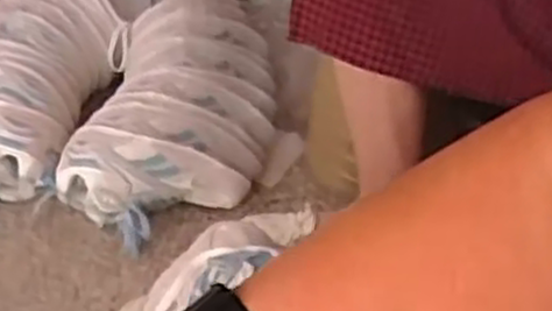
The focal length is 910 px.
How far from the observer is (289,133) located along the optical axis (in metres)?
1.29

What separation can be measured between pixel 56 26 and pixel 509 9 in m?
0.64

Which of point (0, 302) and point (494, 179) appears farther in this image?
point (0, 302)

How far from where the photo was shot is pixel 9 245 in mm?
1107

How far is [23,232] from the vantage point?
3.688ft

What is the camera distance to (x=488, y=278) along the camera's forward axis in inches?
13.18

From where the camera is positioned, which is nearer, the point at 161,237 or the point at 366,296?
the point at 366,296

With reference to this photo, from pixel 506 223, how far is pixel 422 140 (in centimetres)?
71.9

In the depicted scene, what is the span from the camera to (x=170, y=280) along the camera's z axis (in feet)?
2.83

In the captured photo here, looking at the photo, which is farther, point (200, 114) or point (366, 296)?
point (200, 114)

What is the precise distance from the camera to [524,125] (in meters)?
0.35

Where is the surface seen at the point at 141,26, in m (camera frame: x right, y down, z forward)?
(-0.185, -0.178, 1.265)

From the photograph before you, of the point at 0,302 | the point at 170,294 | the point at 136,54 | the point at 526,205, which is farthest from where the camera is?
the point at 136,54

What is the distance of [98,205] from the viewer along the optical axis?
1091mm

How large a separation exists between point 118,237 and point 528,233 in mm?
845

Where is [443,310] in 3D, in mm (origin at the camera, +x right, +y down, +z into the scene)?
(62, 57, 338)

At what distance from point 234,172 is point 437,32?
0.34m

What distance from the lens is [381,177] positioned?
3.565 feet

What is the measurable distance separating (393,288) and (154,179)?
76.4cm

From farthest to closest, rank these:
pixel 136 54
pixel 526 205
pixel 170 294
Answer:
pixel 136 54 > pixel 170 294 > pixel 526 205

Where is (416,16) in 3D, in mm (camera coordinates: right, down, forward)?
(138, -137, 901)

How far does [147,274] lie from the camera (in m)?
1.08

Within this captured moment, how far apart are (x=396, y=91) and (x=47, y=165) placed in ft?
1.41
